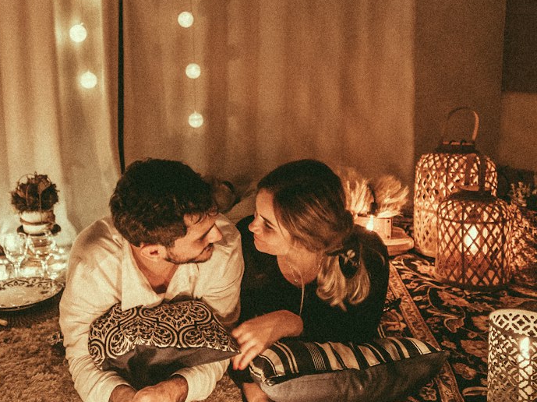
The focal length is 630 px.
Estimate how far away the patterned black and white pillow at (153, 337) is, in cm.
150.8
